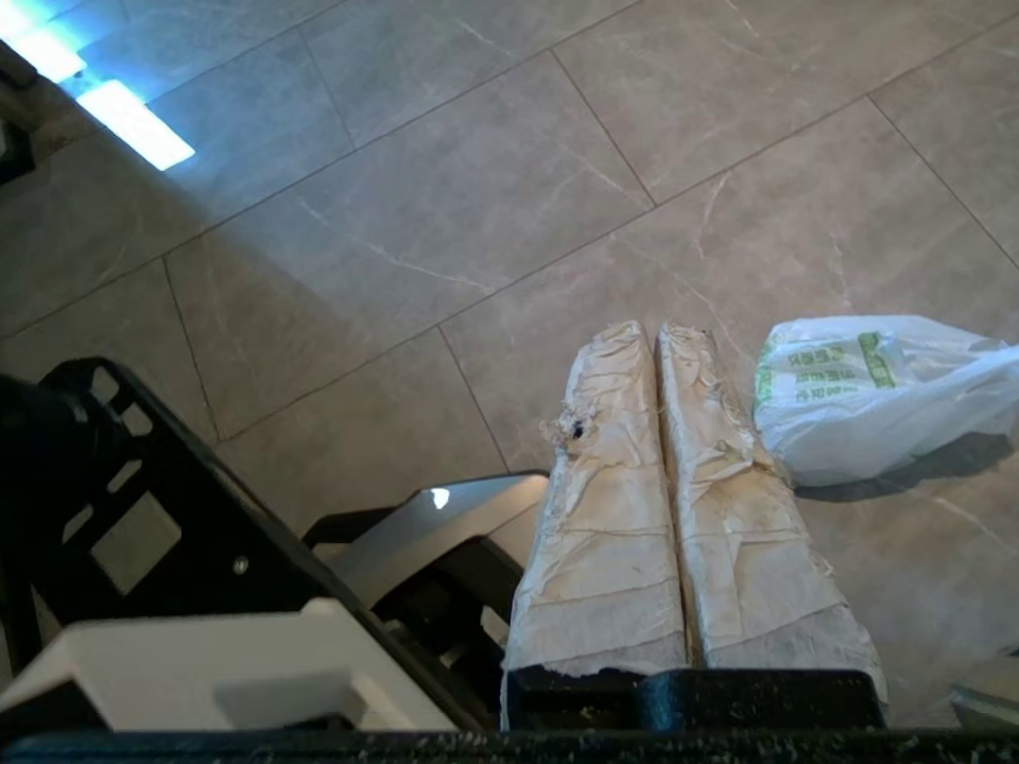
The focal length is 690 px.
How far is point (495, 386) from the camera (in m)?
1.066
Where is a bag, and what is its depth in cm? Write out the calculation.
Position in the image: (879, 385)
Opposite edges: (755, 401), (1016, 401)
Size in pixels = 1016 - 755 = 261 px
Actual size ≈ 29.3 cm
Depth = focal length * actual size / size in pixels = 690 * 29.3 / 261 = 77.5 cm
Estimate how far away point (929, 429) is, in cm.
78.1
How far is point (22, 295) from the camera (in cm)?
125.5
